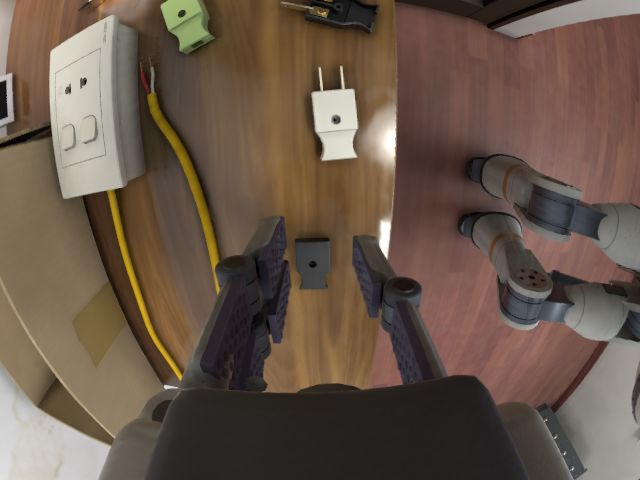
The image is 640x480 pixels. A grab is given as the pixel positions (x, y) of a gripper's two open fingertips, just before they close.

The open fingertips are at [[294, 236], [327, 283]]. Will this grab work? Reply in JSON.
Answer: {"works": false, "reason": "slips"}

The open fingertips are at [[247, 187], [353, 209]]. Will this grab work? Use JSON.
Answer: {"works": false, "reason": "misses"}

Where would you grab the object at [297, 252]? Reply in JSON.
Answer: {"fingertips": [[280, 261], [343, 261]]}

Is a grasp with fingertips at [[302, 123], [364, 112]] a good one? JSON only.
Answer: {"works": true}

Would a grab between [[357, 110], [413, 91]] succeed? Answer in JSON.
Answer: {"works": false, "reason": "finger_hits_object"}

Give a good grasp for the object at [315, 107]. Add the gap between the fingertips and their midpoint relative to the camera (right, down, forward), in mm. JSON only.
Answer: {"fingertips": [[296, 129], [371, 121]], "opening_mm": 47, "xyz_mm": [9, -72, 156]}

